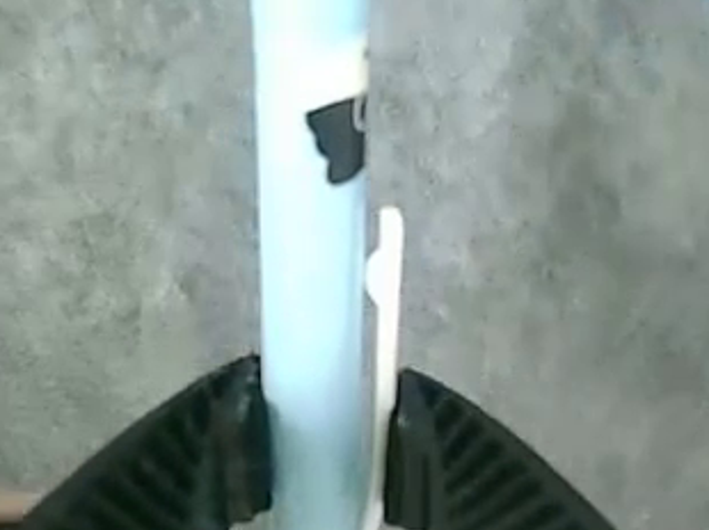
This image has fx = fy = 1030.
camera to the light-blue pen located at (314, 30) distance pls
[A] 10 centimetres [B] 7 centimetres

A

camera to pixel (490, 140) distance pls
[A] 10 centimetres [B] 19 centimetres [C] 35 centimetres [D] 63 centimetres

B

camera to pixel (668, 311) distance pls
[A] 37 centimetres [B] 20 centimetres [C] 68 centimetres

B

